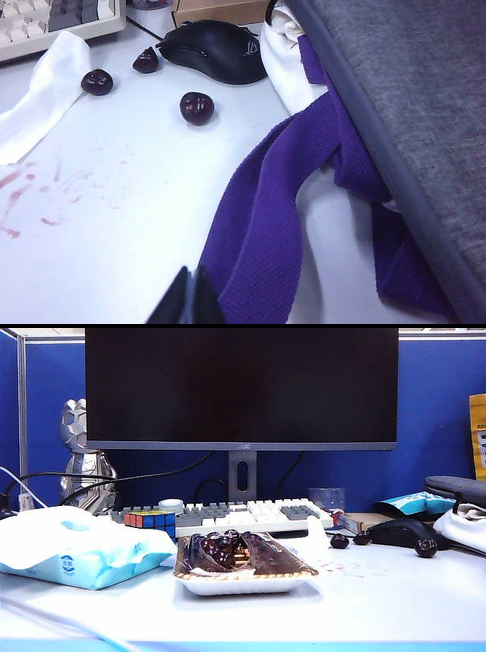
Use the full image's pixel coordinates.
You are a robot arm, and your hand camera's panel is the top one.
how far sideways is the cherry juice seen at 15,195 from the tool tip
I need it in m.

left 0.156

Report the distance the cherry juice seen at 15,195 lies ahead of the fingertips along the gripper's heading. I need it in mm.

153

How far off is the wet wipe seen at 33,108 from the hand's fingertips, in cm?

31.9

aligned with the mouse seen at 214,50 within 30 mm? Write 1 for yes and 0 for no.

0

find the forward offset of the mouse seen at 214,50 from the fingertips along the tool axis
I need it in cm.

28.0

